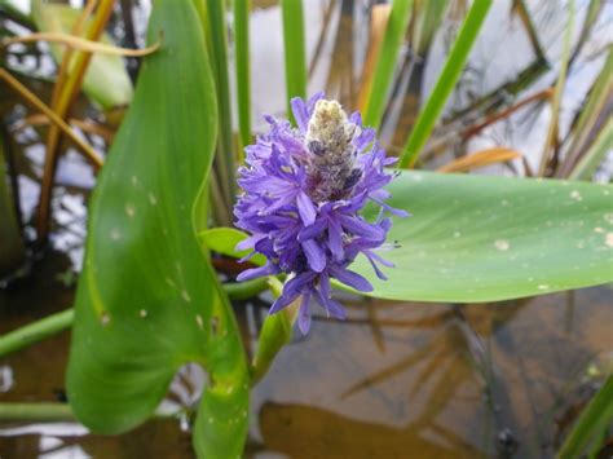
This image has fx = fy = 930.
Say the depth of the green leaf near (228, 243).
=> 0.270 meters.
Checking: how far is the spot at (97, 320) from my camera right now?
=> 0.297 meters.
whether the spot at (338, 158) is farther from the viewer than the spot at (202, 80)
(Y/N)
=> N.
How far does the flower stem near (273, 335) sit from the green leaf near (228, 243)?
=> 0.031 meters.
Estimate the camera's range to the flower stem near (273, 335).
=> 0.278 meters.
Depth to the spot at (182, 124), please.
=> 0.293 meters.
